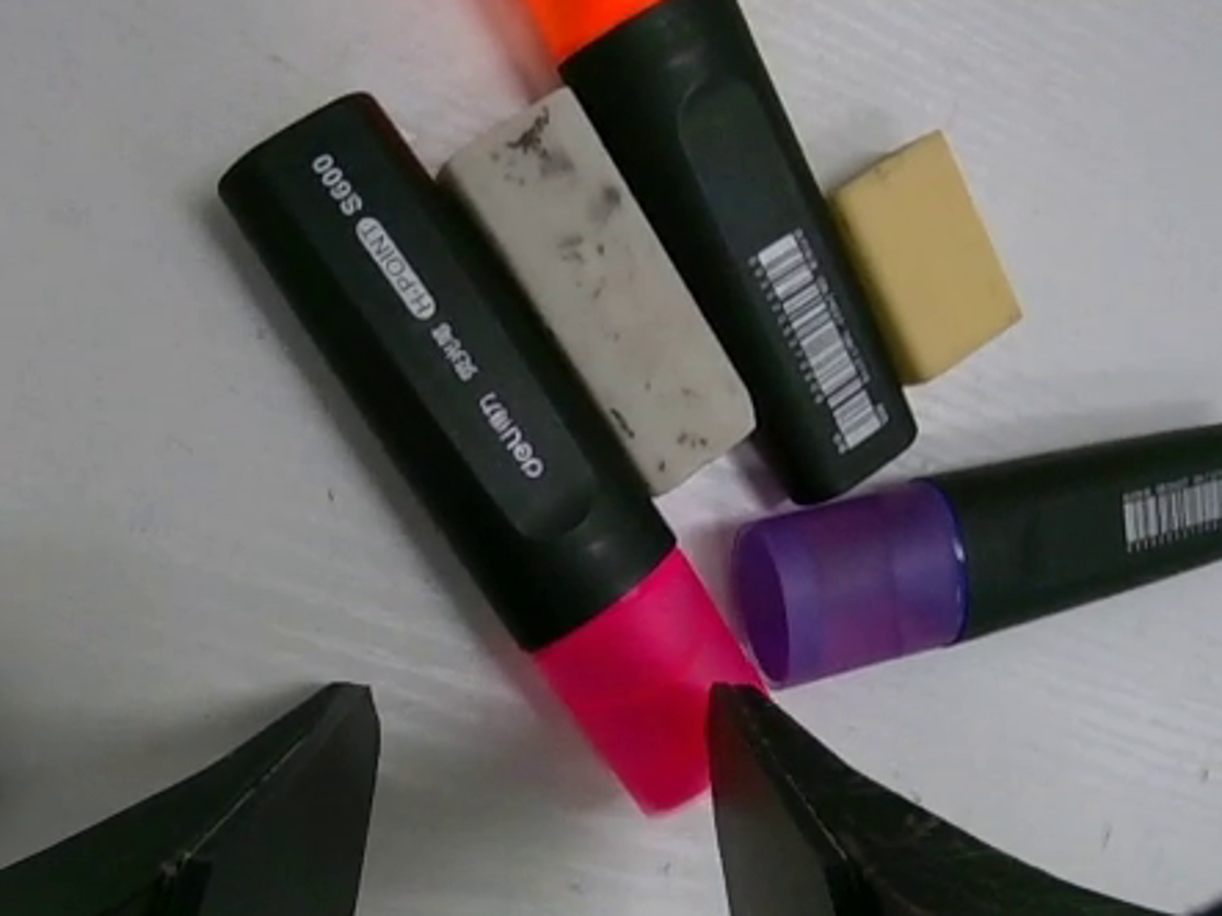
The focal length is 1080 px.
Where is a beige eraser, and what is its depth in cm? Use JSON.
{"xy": [928, 252], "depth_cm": 16.2}
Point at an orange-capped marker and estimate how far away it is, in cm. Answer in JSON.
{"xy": [696, 158], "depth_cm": 14.7}
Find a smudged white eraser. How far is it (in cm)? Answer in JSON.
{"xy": [597, 296], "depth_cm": 14.7}
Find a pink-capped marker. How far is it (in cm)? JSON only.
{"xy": [475, 437], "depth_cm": 14.0}
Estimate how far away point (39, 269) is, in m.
0.14
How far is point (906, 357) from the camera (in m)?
0.16
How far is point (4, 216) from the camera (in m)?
0.13
